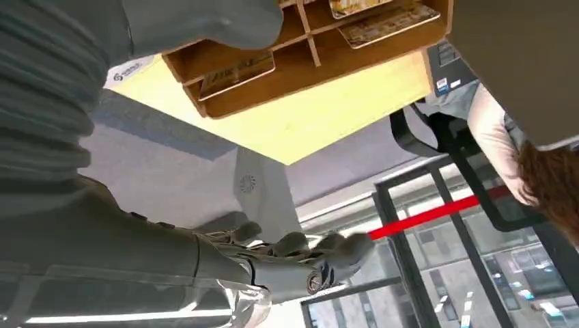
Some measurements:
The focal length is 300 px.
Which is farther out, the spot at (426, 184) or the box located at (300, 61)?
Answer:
The spot at (426, 184).
